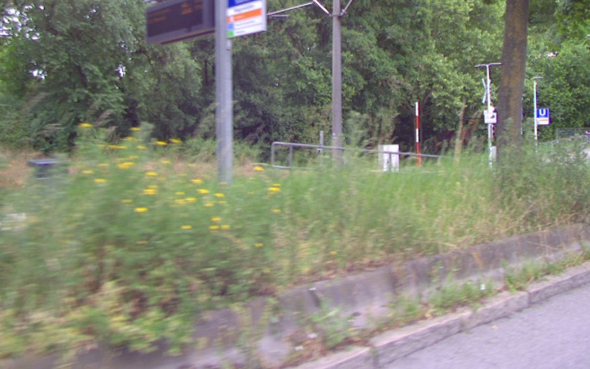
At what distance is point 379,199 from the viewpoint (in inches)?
212

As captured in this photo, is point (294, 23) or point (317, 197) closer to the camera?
point (317, 197)

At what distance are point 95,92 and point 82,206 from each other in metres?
5.72

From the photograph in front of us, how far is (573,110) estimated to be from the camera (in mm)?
48252

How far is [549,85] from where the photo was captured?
155 feet

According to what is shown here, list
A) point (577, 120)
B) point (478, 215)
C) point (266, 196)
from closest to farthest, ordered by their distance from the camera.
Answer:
1. point (266, 196)
2. point (478, 215)
3. point (577, 120)

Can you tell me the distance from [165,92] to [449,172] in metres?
17.5

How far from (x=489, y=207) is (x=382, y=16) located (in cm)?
2894

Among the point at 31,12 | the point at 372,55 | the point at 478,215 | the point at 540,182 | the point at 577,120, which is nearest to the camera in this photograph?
the point at 478,215

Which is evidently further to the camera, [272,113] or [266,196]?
[272,113]

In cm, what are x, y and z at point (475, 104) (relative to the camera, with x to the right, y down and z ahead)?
(1274, -553, 4455)

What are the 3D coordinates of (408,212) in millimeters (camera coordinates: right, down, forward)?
(1231, 283, 6926)

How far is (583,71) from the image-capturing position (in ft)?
157

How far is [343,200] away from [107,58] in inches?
671

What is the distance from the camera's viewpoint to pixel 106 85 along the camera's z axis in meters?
24.1

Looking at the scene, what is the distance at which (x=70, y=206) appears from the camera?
16442 mm

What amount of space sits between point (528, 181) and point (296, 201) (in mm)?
2987

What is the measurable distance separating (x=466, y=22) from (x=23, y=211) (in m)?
47.1

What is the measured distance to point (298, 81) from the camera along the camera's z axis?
28.2 metres

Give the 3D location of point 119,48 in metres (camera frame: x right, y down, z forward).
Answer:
(-6.83, -5.09, 23.11)

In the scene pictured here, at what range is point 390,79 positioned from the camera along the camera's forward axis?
33.4 metres

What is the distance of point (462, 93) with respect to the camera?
145 ft

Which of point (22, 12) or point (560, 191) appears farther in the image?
point (22, 12)
